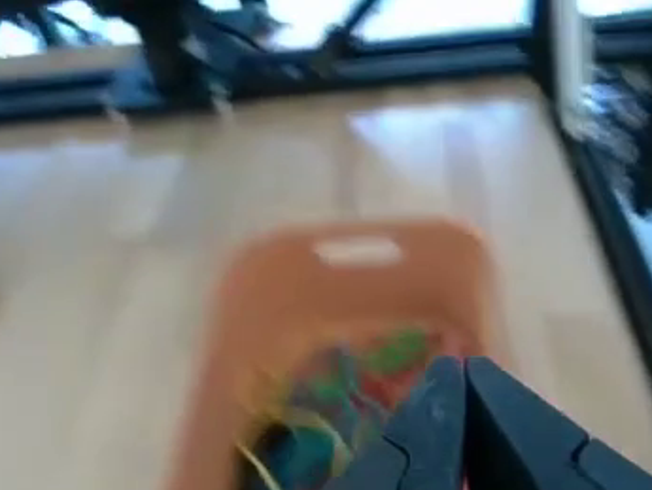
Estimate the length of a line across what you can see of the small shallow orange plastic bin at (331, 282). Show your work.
True size ≈ 16.7 cm
Opposite edges: (188, 406), (476, 236)
Apparent size = √((476 − 188)² + (406 − 236)²) = 334 px
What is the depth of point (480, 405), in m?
0.085
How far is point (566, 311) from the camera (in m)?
0.385
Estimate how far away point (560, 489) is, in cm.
6.1
